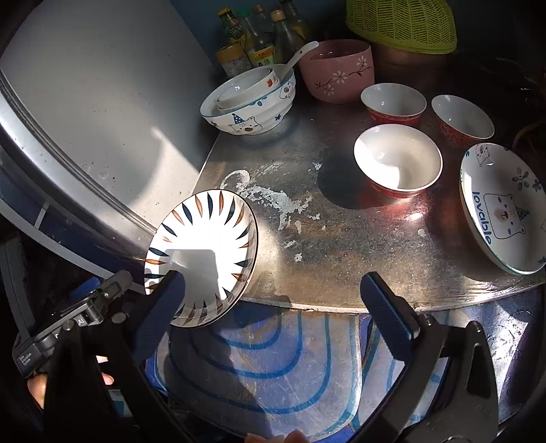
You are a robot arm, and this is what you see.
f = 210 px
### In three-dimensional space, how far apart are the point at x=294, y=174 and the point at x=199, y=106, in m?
0.342

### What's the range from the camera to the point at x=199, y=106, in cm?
45.6

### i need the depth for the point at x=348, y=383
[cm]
14.4

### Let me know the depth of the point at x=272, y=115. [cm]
32.4

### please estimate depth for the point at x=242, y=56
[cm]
37.1

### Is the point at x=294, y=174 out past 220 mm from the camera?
yes

